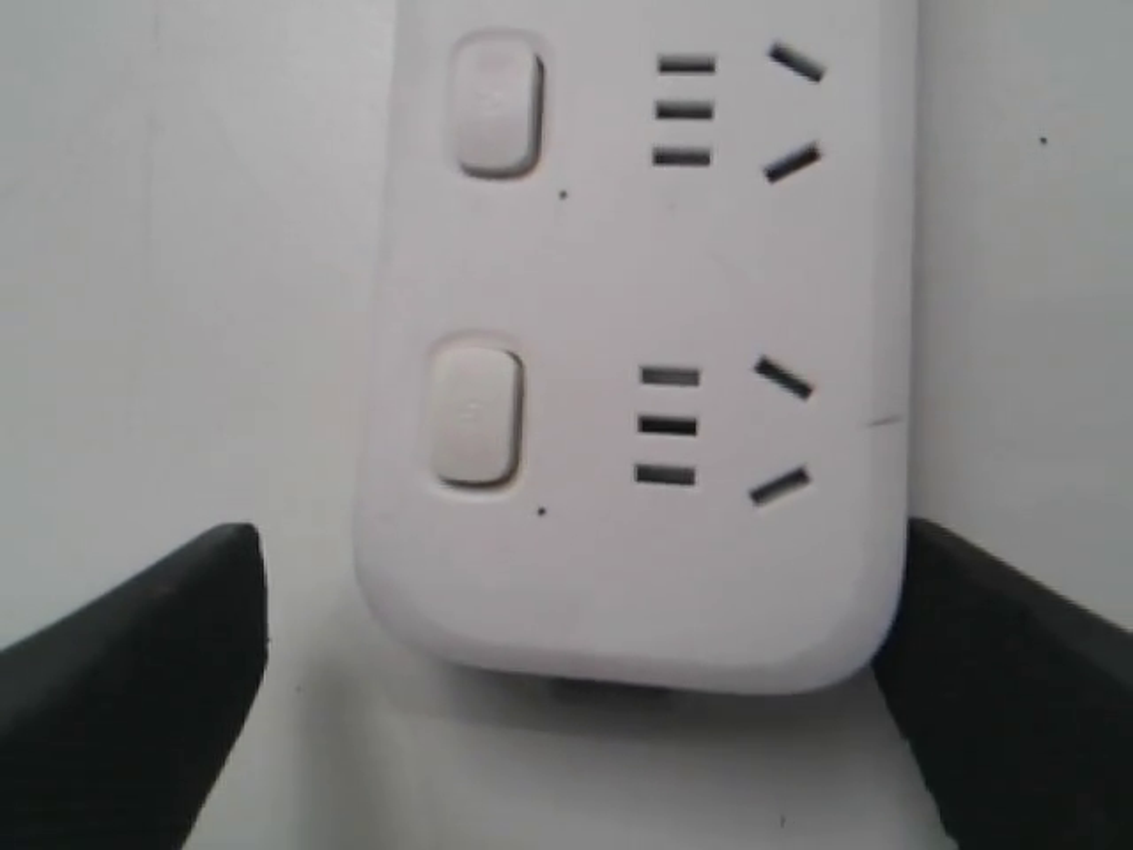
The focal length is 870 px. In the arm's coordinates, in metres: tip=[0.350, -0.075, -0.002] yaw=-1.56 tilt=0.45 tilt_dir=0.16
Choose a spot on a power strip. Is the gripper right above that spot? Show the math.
Power strip: at (639, 432)
Where the gripper would land: (575, 617)
Offset right in the image ≈ 0.008 m
Offset up in the image ≈ 0.025 m
Image right, in the arm's axes = (cos(yaw), sin(yaw)) = (cos(-1.56), sin(-1.56)) = (0.011, -1.000)
Image up, in the arm's axes = (-sin(yaw), cos(yaw)) = (1.000, 0.011)
Move = offset right × image right + offset up × image up = 0.008 × (0.011, -1.000) + 0.025 × (1.000, 0.011) = (0.025, -0.008) m
New position = tip + move = (0.350, -0.075) + (0.025, -0.008) = (0.375, -0.083) m
Length of the move = √(0.025² + (-0.008)²) = 0.026 m
Lined up (within 0.02 m)? 0.026 ≥ 0.02, so no
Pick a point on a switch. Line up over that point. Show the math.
Switch: at (498, 69)
Where the gripper would land: (575, 617)
Offset right in the image ≈ -0.011 m
Offset up in the image ≈ 0.075 m
Image right, in the arm's axes = (cos(yaw), sin(yaw)) = (cos(-1.56), sin(-1.56)) = (0.011, -1.000)
Image up, in the arm's axes = (-sin(yaw), cos(yaw)) = (1.000, 0.011)
Move = offset right × image right + offset up × image up = -0.011 × (0.011, -1.000) + 0.075 × (1.000, 0.011) = (0.075, 0.012) m
New position = tip + move = (0.350, -0.075) + (0.075, 0.012) = (0.425, -0.063) m
Length of the move = √(0.075² + 0.012²) = 0.076 m
Lined up before moving (within 0.02 m)? 0.076 ≥ 0.02, so no
